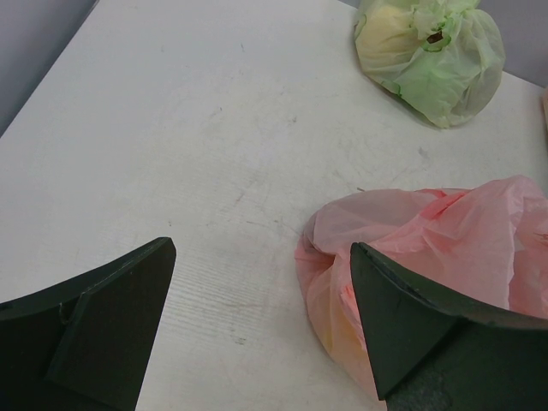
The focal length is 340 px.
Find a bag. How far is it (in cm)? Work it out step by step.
Position in the image: (434, 51)
Endpoints: (360, 63), (503, 63)
Span in pixels = 503 − 360 = 143 px
Physical span ≈ 19.0 cm
Distance = focal length × physical span / span in pixels = 340 × 19.0 / 143 = 45.2 cm
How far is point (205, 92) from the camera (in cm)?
41.9
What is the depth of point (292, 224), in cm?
38.0
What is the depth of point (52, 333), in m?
0.069
